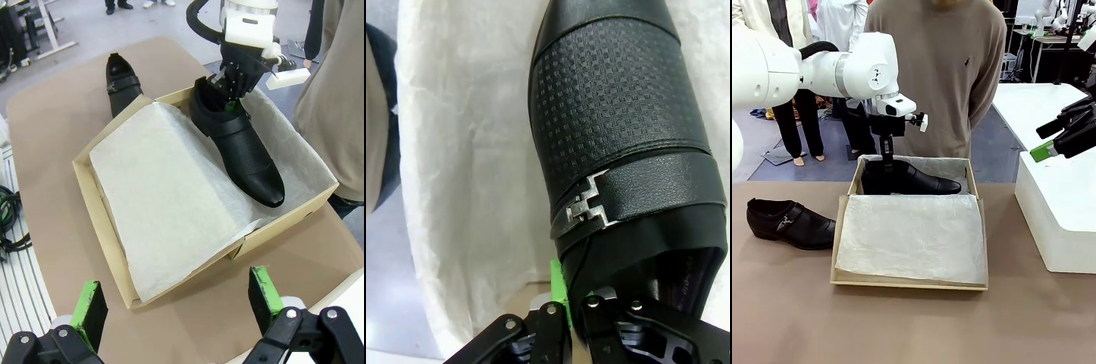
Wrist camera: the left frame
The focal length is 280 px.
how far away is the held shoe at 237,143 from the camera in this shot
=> 44.0 centimetres.
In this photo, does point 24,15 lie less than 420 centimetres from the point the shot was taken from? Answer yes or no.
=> Yes.
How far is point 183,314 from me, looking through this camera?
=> 42.9 centimetres.
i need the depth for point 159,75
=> 75.1 centimetres.
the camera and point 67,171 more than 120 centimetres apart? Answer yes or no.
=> No.
